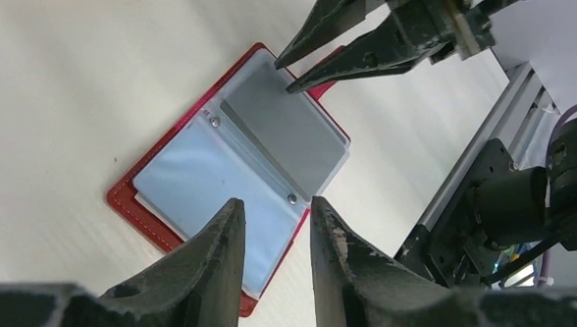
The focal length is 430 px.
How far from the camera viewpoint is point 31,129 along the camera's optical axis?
0.671 ft

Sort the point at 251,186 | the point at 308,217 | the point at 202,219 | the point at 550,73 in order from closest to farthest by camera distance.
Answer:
the point at 202,219, the point at 251,186, the point at 308,217, the point at 550,73

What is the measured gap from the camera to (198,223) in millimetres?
232

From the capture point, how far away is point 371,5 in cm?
23.0

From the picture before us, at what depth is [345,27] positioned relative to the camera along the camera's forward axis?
24.8cm

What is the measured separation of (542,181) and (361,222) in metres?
0.16

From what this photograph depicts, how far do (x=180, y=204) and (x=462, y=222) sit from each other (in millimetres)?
258

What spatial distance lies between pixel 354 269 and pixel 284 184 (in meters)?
0.19

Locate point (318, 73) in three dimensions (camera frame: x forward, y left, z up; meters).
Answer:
(0.248, -0.017, 0.053)

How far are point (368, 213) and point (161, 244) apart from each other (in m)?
0.16

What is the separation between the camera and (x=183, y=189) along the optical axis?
23.3 centimetres

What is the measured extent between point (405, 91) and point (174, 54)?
8.90 inches

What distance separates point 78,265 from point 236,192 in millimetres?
91

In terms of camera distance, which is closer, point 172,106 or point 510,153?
point 172,106

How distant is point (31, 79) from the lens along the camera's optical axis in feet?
0.69

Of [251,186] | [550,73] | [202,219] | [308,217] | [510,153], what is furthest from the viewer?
[550,73]

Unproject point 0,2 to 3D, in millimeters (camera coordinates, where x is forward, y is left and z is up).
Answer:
(212, 148, 83)

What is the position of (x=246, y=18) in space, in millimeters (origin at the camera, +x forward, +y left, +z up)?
(308, 31, 106)

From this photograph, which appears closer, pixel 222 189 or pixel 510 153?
pixel 222 189

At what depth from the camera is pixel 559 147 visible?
33.0 centimetres

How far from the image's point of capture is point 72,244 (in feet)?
0.66

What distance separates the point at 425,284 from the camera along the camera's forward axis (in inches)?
3.07
